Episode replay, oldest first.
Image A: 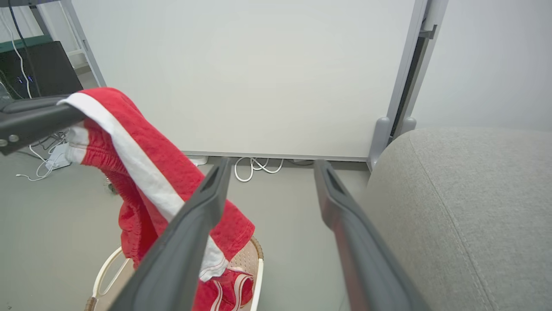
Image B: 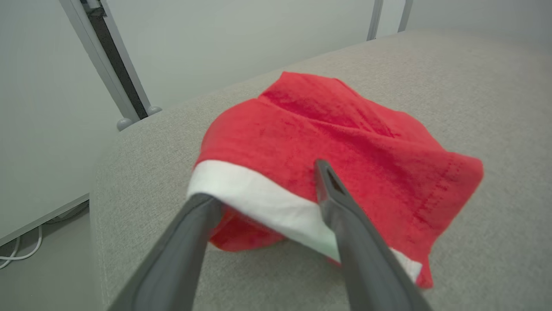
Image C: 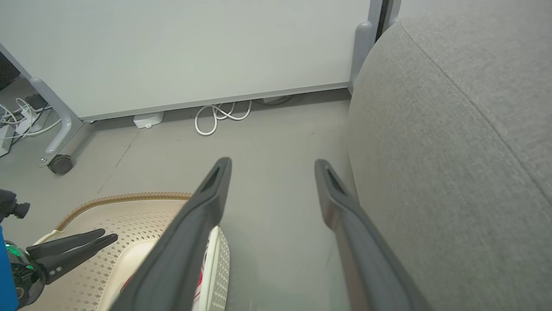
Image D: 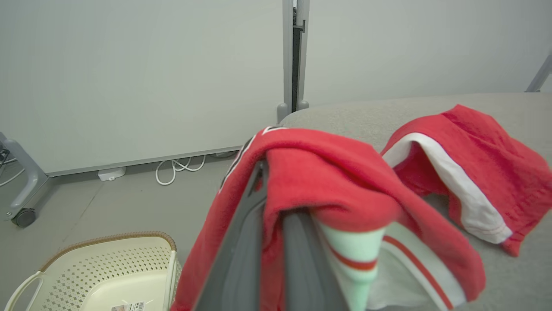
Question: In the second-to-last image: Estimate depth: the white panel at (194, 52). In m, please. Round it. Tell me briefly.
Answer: The white panel at (194, 52) sits about 0.56 meters away.

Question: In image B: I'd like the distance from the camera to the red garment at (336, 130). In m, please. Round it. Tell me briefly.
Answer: Its depth is about 0.12 meters.

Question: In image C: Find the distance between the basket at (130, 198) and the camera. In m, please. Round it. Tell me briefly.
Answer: Estimated at 0.36 meters.

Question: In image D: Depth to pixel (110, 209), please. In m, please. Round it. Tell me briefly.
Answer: Roughly 0.72 meters from the viewpoint.

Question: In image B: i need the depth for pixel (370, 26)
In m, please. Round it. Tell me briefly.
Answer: About 0.99 meters.

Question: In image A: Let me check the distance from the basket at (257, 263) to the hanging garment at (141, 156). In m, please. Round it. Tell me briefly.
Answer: That's roughly 0.33 meters.

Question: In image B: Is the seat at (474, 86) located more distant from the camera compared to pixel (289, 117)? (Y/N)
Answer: Y.

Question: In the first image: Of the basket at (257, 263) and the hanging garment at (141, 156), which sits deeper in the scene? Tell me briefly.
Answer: The basket lies farther out.

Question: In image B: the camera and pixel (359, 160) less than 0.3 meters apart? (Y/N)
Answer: Y.

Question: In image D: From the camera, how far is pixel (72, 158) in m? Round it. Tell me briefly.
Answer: Somewhere near 0.75 meters.

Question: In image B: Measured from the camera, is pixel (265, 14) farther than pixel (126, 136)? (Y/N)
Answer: Y.

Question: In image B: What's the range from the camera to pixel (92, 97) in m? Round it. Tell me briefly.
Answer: It's roughly 0.48 meters from the lens.

